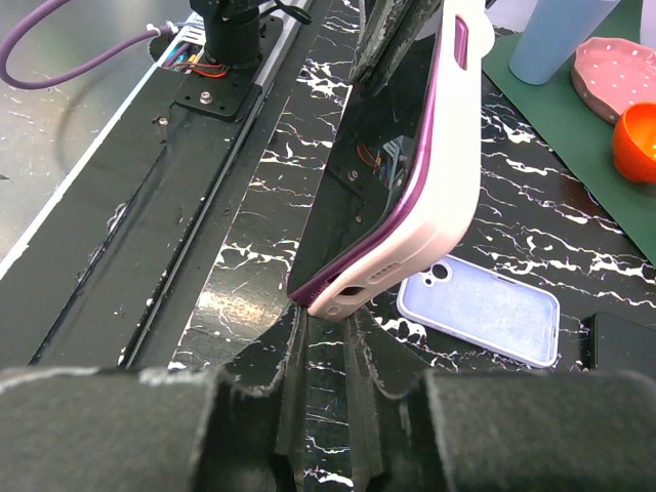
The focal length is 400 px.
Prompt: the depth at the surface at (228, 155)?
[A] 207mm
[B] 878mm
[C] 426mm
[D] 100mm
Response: C

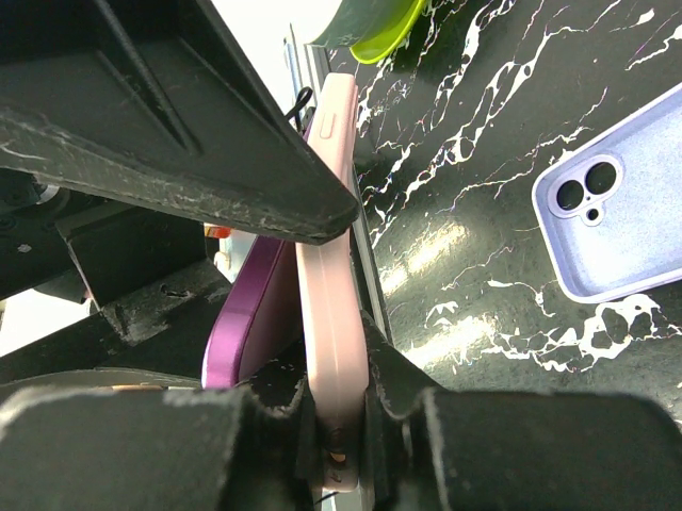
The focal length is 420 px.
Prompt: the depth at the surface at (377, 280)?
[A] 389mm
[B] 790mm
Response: A

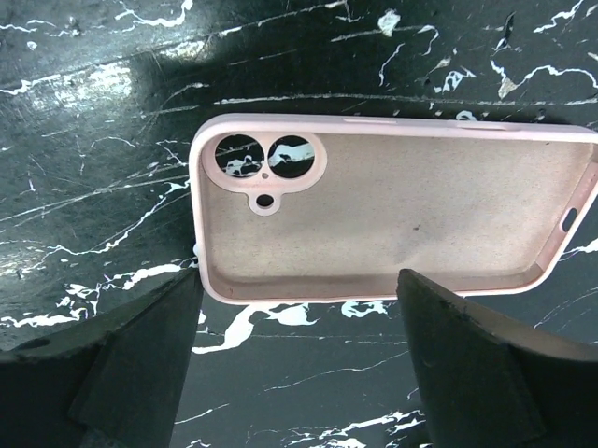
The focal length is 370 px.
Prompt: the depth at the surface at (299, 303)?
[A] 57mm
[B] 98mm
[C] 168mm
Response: C

